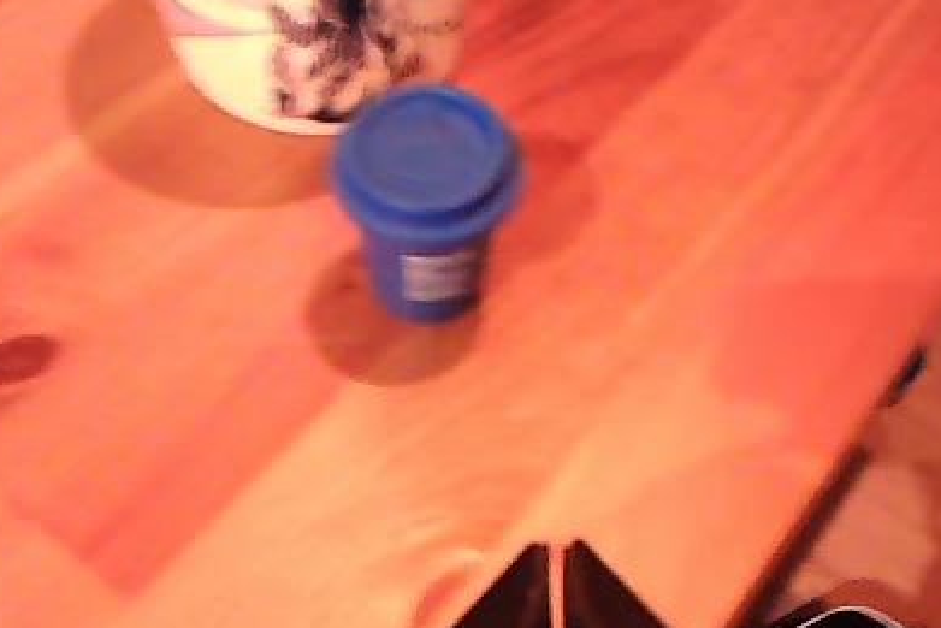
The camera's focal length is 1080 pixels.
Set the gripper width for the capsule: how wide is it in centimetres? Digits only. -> 3.3
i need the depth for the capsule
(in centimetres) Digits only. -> 19.7
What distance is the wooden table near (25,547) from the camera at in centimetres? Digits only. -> 19.7
